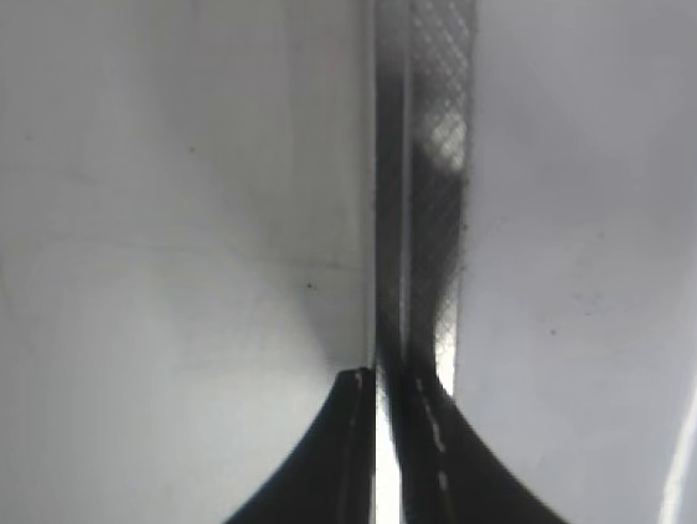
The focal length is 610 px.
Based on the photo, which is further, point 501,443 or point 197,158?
point 501,443

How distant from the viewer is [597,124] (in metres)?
0.107

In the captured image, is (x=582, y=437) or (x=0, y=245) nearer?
(x=0, y=245)

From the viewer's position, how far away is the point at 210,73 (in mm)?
103

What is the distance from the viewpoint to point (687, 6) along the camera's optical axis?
10.0cm

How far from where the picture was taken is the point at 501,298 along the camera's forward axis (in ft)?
0.395

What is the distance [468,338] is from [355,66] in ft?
0.190

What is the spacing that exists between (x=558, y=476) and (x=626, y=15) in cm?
9.7

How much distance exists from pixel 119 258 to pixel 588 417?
102 mm

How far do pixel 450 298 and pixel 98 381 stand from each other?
0.238 ft

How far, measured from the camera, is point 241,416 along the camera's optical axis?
0.426 ft

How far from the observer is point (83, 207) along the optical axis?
11.2 cm

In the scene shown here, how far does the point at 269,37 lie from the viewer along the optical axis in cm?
10.0

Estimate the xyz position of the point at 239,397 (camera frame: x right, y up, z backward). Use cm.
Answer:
(-2.3, -2.8, -12.8)

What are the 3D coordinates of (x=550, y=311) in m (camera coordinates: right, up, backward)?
(0.041, -0.010, -0.122)

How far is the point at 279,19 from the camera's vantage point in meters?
0.099

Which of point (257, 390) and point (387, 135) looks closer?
point (387, 135)

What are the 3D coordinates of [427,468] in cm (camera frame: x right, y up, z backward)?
(1.1, -2.8, -8.3)

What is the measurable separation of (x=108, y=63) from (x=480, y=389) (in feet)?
0.307

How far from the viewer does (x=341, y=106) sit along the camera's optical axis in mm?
105

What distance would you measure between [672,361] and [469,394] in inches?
1.70
